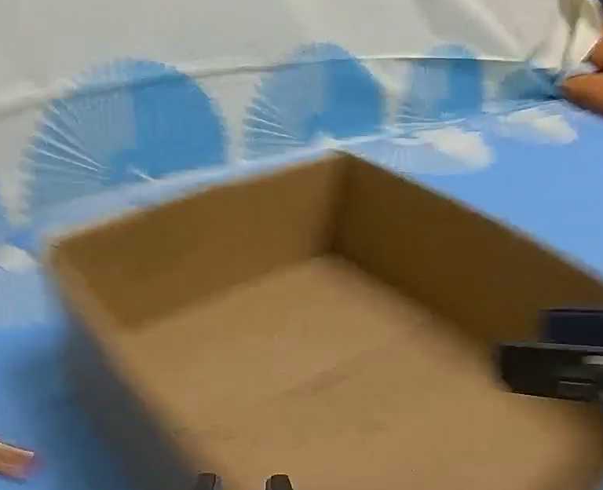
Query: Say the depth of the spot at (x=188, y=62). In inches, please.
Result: Somewhere near 27.2 in.
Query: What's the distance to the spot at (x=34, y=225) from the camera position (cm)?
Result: Estimated at 59.8 cm.
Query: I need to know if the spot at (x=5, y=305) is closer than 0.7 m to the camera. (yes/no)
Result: yes
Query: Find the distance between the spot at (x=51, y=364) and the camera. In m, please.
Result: Roughly 0.452 m.
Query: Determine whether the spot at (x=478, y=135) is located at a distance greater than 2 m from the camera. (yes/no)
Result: no
